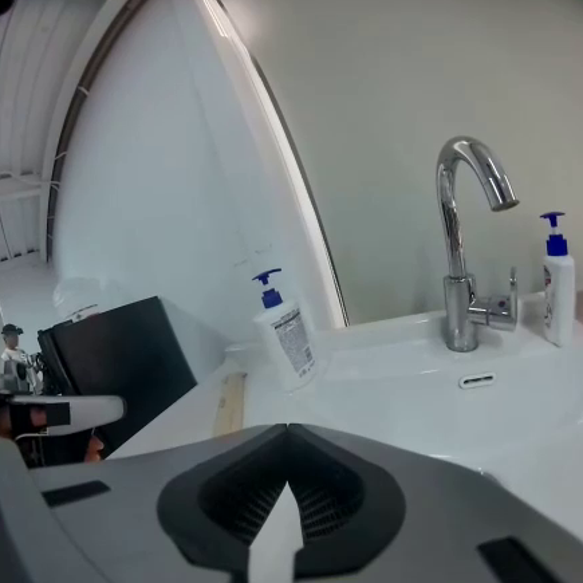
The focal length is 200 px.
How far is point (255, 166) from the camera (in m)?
0.347
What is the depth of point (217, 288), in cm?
49.9
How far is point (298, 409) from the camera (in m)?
0.277
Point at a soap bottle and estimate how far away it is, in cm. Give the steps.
Location: (283, 330)
Opposite edges: (265, 345), (306, 328)
Size in pixels = √((306 − 265)² + (345 − 328)²) = 44 px
Physical size ≈ 7.4 cm
Depth = focal length × physical size / size in pixels = 200 × 7.4 / 44 = 33.6 cm
